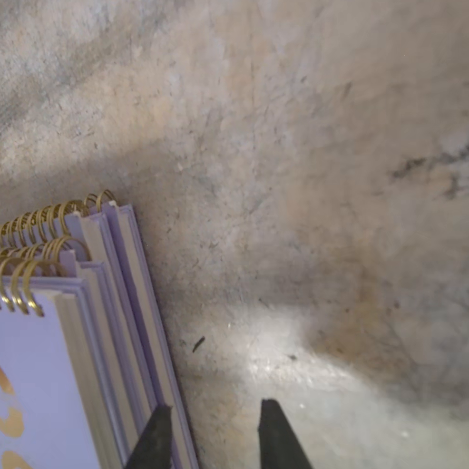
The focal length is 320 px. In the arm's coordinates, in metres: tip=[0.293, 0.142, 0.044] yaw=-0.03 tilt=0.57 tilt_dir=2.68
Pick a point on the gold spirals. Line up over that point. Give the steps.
Gold spirals: pixel (0, 268)
Going straight down, the gripper lands at: (255, 366)
Offset right in the image ≈ -0.085 m
Offset up in the image ≈ 0.035 m
Image right, in the arm's axes = (cos(yaw), sin(yaw)) = (cos(-0.03), sin(-0.03)) = (1.000, -0.030)
Image up, in the arm's axes = (-sin(yaw), cos(yaw)) = (0.030, 1.000)
Move = offset right × image right + offset up × image up = -0.085 × (1.000, -0.030) + 0.035 × (0.030, 1.000) = (-0.084, 0.038) m
New position = tip + move = (0.293, 0.142) + (-0.084, 0.038) = (0.209, 0.180) m
Length of the move = √((-0.084)² + 0.038²) = 0.092 m
Lined up to begin with (within 0.02 m)? 0.092 ≥ 0.02, so no
